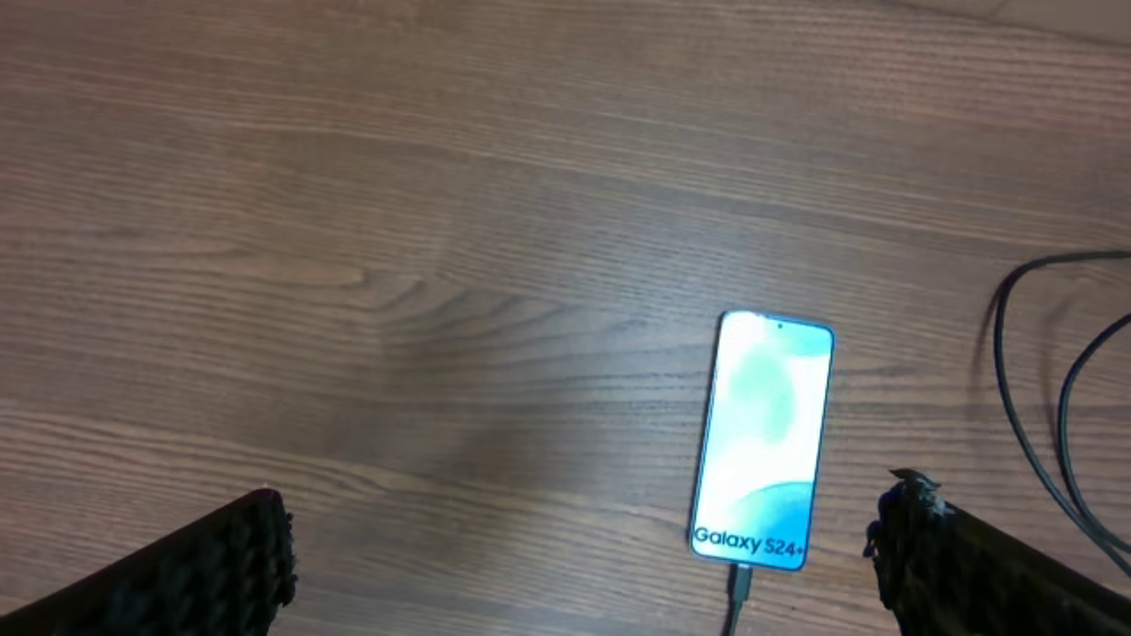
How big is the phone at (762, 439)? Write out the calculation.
True size ~ 15.7 cm
Edge pixels: (745, 564), (780, 319)
Size in pixels = sqrt((780 - 745)**2 + (564 - 319)**2) = 247 px
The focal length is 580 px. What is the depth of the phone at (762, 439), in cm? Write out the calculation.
Distance from the camera = focal length * true size / size in pixels = 580 * 15.7 / 247 = 36.9 cm
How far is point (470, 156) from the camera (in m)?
0.384
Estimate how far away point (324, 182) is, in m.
0.378
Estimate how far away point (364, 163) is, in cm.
38.0
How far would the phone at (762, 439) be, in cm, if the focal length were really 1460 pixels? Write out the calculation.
Distance from the camera = focal length * true size / size in pixels = 1460 * 15.7 / 247 = 92.8 cm
